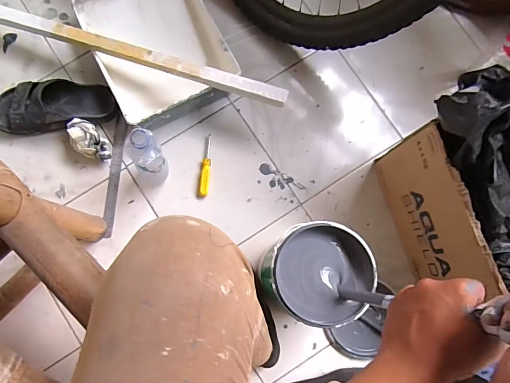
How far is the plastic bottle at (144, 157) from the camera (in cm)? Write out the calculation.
Opposite edges: (133, 129), (159, 185)
Actual size parallel to the image plane ≈ 12.9 cm
Size in pixels = √((159 − 133)² + (185 − 129)²) = 62 px
Focal length ≈ 340 px
Depth = focal length × actual size ÷ size in pixels = 340 × 12.9 ÷ 62 = 70.7 cm
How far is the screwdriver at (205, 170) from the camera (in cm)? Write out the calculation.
Opposite edges: (209, 134), (202, 198)
Actual size parallel to the image plane ≈ 15.3 cm
Size in pixels = √((209 − 202)² + (198 − 134)²) = 64 px
Depth = focal length × actual size ÷ size in pixels = 340 × 15.3 ÷ 64 = 81.3 cm
